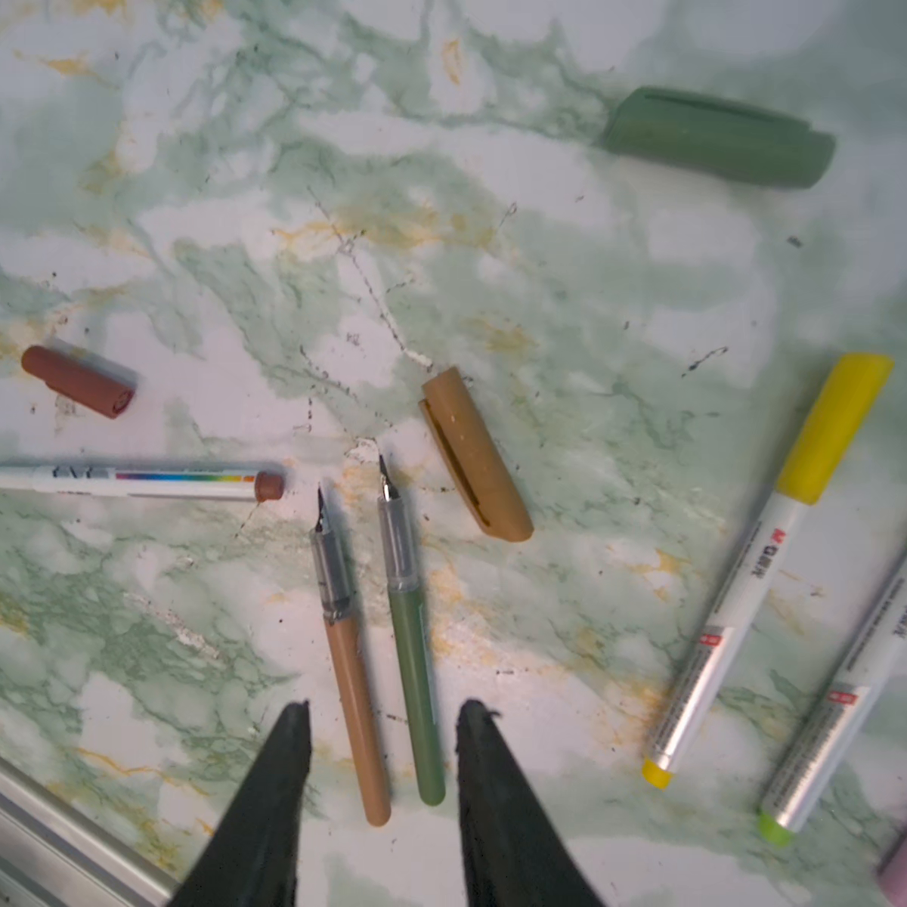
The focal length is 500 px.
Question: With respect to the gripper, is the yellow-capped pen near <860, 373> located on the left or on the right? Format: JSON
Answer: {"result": "right"}

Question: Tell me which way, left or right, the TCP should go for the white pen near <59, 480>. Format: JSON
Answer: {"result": "left"}

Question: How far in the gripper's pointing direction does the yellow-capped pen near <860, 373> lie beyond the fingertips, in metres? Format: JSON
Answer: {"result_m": 0.069}

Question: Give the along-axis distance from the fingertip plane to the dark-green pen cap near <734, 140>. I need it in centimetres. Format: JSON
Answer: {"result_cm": 9.6}

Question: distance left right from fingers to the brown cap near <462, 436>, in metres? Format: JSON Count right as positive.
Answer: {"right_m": 0.028}

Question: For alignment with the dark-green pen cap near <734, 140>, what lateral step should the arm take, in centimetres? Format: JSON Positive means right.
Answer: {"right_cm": 9.9}

